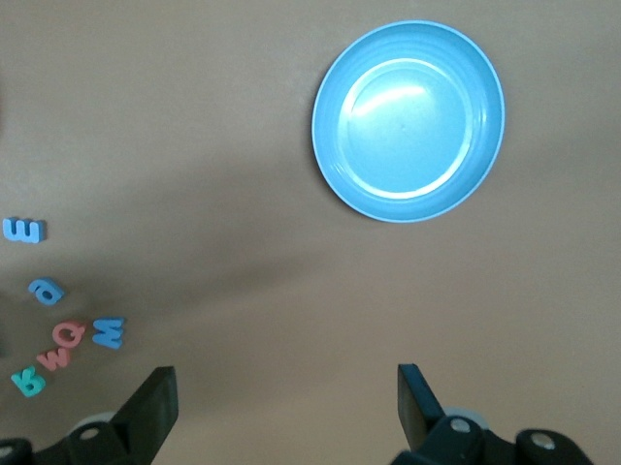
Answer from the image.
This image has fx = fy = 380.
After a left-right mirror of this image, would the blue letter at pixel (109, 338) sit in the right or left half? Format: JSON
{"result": "right"}
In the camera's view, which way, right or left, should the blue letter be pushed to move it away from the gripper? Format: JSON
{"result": "left"}
